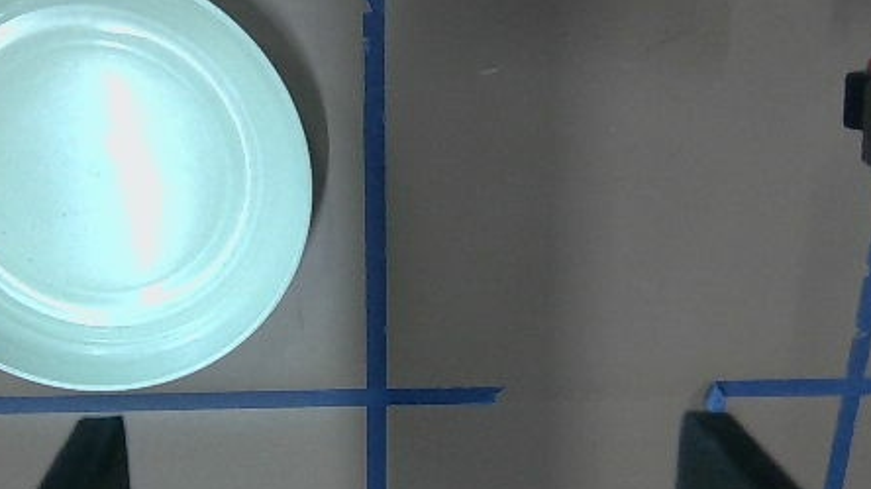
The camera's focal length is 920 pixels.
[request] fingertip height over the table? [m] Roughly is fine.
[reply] ~0.27 m
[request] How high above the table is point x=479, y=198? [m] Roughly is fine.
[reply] ~0.00 m
